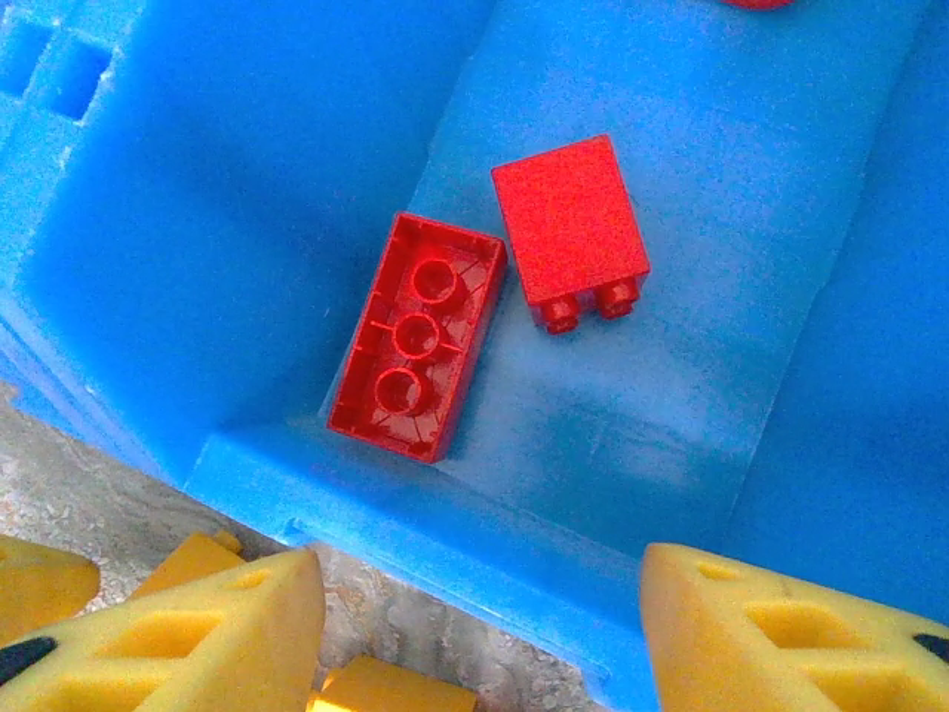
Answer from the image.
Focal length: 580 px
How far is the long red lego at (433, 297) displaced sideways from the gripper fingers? From here, 13 mm to the left.
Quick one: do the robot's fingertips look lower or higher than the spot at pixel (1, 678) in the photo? The robot's fingertips are higher in the photo.
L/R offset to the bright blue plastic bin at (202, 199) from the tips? It comes to 51 mm to the left.
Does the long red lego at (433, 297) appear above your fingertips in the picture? Yes.
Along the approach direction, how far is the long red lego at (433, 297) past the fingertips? 87 mm ahead.
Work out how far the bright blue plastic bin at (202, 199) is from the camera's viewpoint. Approximately 106 mm.
